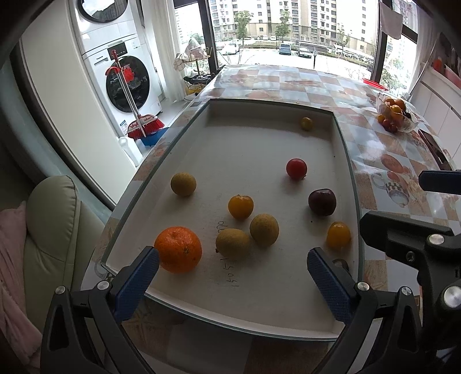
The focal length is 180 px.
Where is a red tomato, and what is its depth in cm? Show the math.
Location: (296, 168)
Opposite edges: (292, 158), (301, 180)
Size in pixels = √((301 - 292)² + (180 - 158)²) = 24 px
Real size ≈ 2.4 cm
Distance = focal length · real size / size in pixels = 180 · 2.4 / 24 = 18.0 cm
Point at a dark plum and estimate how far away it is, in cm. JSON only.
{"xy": [321, 202], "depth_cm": 14.6}
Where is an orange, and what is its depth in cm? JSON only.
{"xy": [177, 249], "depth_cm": 11.9}
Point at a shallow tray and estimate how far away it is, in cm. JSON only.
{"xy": [342, 161], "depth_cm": 17.6}
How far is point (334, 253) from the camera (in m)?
0.135
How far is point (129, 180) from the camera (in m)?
0.931
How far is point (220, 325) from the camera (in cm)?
8.7
